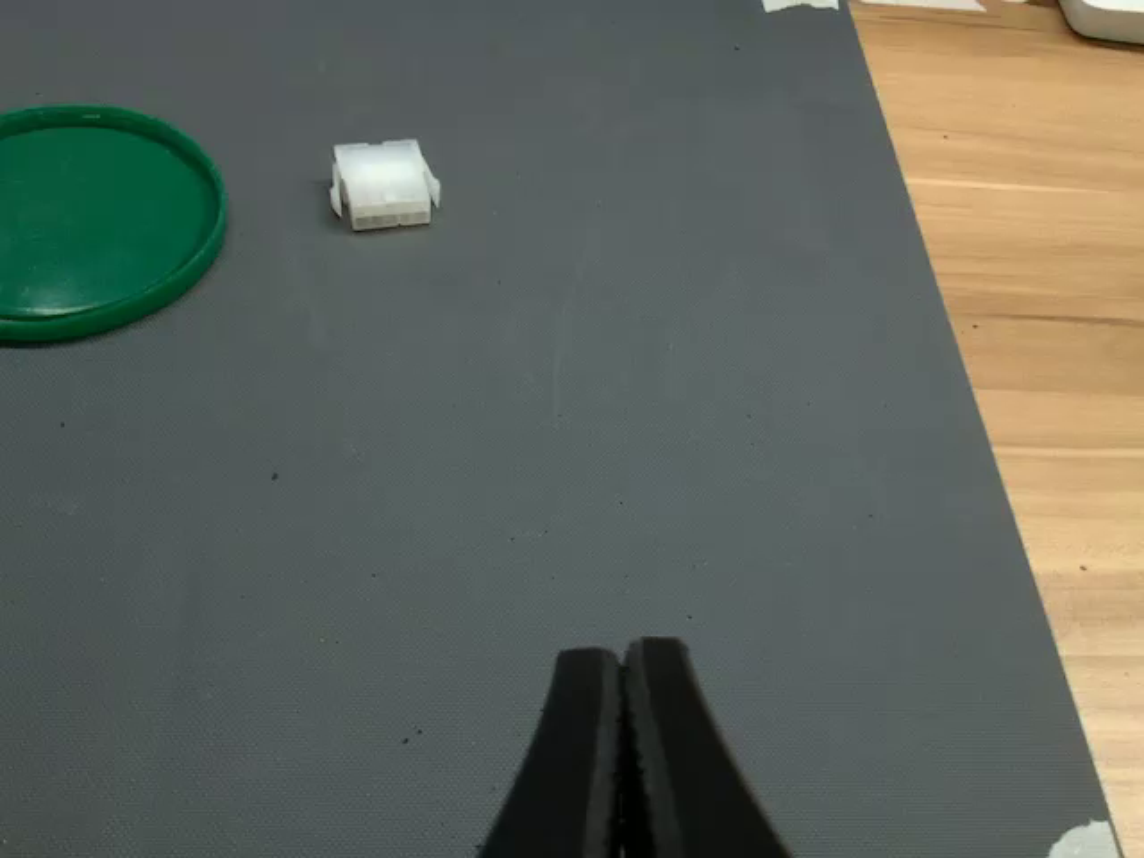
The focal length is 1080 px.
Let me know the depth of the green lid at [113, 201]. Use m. 0.302 metres
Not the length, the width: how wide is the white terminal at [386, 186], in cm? 3.1 centimetres
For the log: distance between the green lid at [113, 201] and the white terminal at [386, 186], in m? 0.074 metres
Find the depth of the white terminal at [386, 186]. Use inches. 12.2 inches
